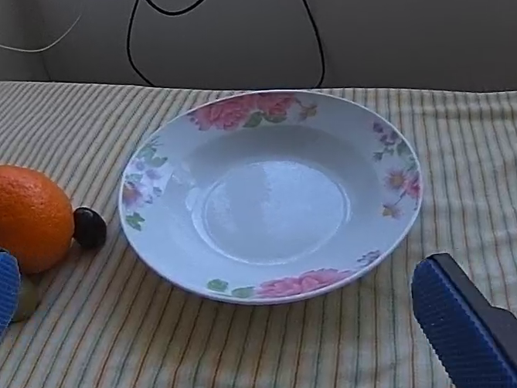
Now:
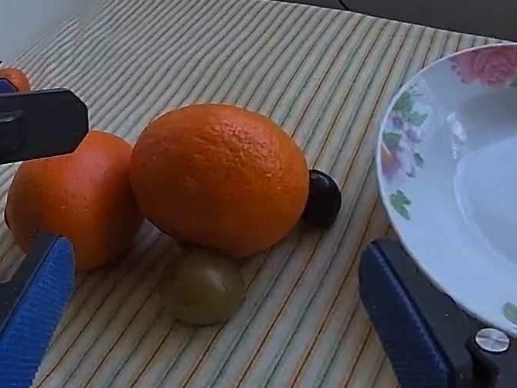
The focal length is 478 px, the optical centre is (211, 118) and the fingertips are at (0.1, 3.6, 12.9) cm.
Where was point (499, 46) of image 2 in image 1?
[233, 97]
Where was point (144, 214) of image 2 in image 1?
out of view
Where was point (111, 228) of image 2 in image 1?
out of view
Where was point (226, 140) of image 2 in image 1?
[4, 187]
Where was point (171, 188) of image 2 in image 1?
out of view
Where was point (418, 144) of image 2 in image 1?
[158, 179]
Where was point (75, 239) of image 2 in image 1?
out of view
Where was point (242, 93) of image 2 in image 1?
[43, 159]
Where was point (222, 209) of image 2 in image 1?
[7, 236]
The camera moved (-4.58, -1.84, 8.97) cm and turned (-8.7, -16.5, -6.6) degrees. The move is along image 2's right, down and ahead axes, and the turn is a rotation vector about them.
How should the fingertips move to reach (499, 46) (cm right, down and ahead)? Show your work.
Match in image 1: (233, 97)
Lens distortion: too large to triangulate
Estimated depth ~ 23.0 cm
Right of the camera ~ 16.1 cm
Down from the camera ~ -4.0 cm
From the fingertips = (right, down, depth) - fingertips = (16.1, -4.0, 23.0) - (0.1, 3.6, 12.9) = (16.0, -7.6, 10.1) cm
Would closing now pinch that exact spot? no
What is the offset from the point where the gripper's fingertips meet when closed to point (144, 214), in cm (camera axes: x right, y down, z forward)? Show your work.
Match in image 1: out of view, so can't triangulate
Estimated depth ~ 19.6 cm
Right of the camera = (x - centre x) * depth / focal length = (144 - 211) * 19.6 / 478 = -2.7 cm
Down from the camera = (y - centre y) * depth / focal length = (214 - 118) * 19.6 / 478 = 3.9 cm
From the fingertips = (right, down, depth) - fingertips = (-2.7, 3.9, 19.6) - (0.1, 3.6, 12.9) = (-2.8, 0.3, 6.7) cm
Would closing now pinch that exact spot? no
